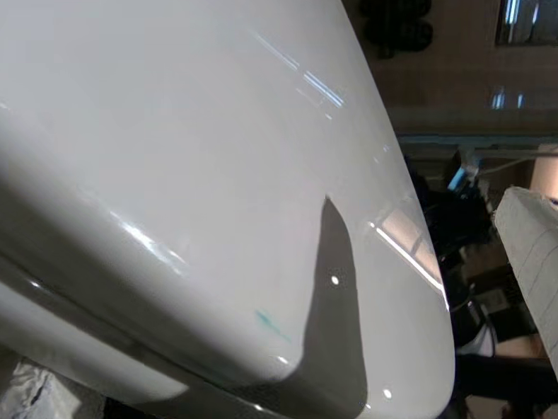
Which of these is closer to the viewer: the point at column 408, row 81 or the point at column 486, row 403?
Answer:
the point at column 486, row 403
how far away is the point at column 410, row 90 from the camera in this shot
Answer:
approximately 163cm
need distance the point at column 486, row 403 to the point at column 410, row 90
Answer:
approximately 144cm
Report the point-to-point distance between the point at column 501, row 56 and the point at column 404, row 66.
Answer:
approximately 31cm
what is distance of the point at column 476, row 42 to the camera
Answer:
approximately 153cm
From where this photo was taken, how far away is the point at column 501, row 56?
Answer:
approximately 151cm
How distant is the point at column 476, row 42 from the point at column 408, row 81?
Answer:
approximately 24cm
